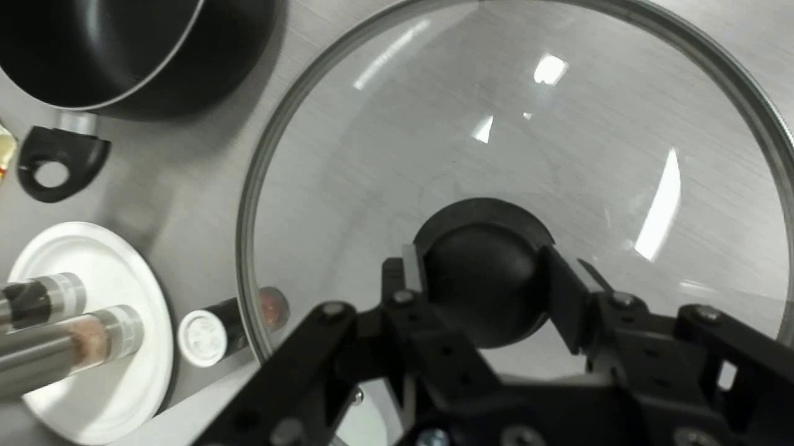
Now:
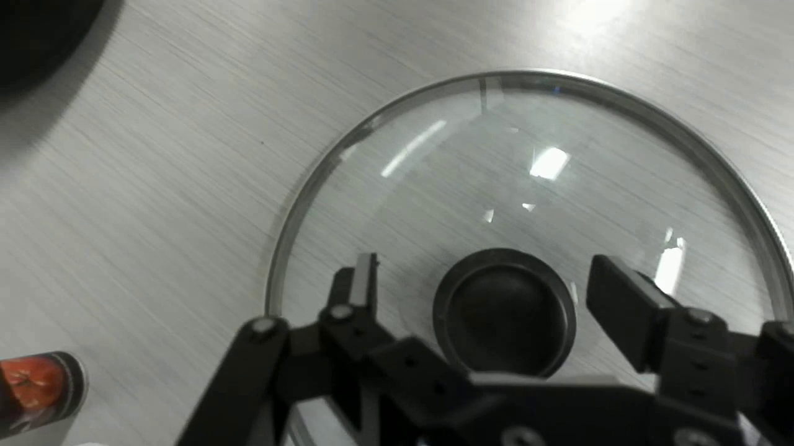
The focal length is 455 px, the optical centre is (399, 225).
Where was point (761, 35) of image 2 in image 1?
out of view
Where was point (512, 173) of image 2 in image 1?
[595, 164]
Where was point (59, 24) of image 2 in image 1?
[248, 55]
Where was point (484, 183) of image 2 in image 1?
[574, 171]
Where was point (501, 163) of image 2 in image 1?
[587, 156]
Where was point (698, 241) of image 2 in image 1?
[731, 212]
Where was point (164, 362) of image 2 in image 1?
[344, 294]
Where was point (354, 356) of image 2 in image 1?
on the gripper
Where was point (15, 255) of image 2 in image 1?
[228, 222]
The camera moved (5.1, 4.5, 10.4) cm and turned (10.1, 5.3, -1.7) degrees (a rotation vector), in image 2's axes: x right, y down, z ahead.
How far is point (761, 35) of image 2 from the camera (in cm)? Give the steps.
Same point in image 1: out of view, so can't triangulate
Estimated depth ≈ 21.7 cm
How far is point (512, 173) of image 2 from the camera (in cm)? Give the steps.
Same point in image 1: (595, 164)
Lens distortion: small
With the camera's turn undone = (595, 164) rotated by (-10.1, -5.3, 1.7) degrees = (546, 250)
Shift in y = 250 − 173 = 77 px
Pixels from centre = 250 − 225 = 25 px
Depth = (focal length × move down − pixels from centre × move ahead) ÷ shift = (455 × 4.5 − 25 × 10.4) ÷ 77 = (2047.5 − 260) ÷ 77 = 1787.5 ÷ 77 = 23.2 cm
